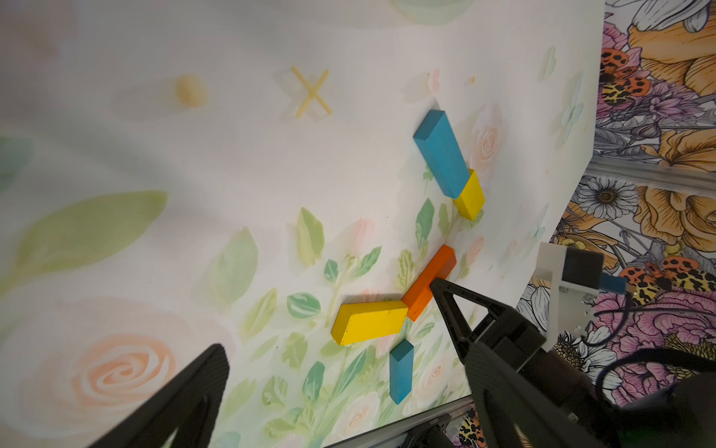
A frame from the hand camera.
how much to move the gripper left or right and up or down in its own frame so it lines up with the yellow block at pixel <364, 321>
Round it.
1 cm to the right, then 9 cm down.
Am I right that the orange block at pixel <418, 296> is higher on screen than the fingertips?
Yes.
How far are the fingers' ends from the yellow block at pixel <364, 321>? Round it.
14 cm.
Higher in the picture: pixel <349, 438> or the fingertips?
The fingertips.
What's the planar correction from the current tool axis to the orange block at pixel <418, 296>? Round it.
7 cm to the right, then 11 cm down.
